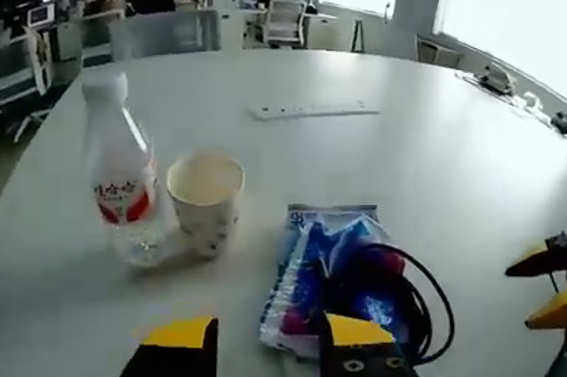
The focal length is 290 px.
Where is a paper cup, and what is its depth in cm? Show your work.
Position in the image: (207, 180)
Opposite edges: (196, 154), (226, 244)
Span in the image = √((226 − 196)² + (244 − 154)²) = 95 px
Real span ≈ 8.7 cm
Distance = focal length × real span ÷ span in the image = 290 × 8.7 ÷ 95 = 26.6 cm
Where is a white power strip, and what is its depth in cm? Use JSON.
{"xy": [264, 112], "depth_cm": 53.4}
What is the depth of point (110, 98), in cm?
16.1
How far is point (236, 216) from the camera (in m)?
0.253
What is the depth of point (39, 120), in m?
1.870
